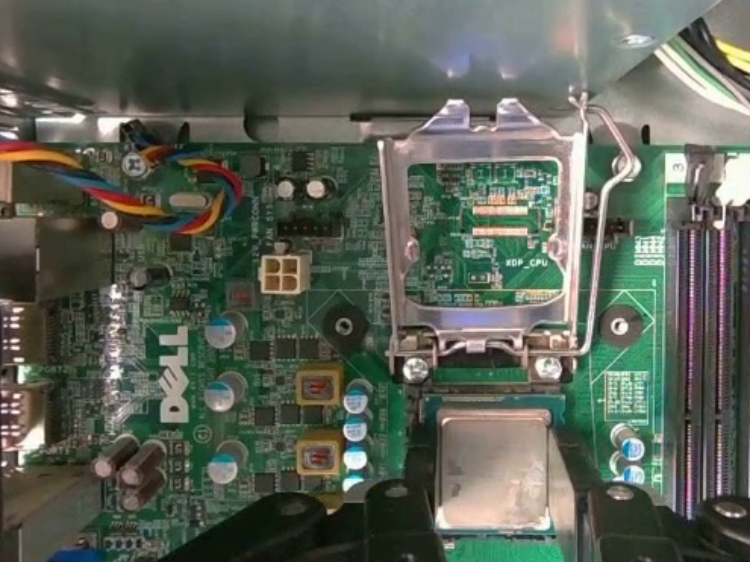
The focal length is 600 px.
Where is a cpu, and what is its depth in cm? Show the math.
Pixel: (493, 470)
Opposite edges: (493, 409), (493, 529)
Apparent span = 529 - 409 = 120 px
Physical span: about 3.2 cm
Depth = focal length * physical span / apparent span = 600 * 3.2 / 120 = 16.0 cm
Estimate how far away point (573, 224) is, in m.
0.142
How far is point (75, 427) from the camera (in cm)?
16.1
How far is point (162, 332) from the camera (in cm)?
16.2
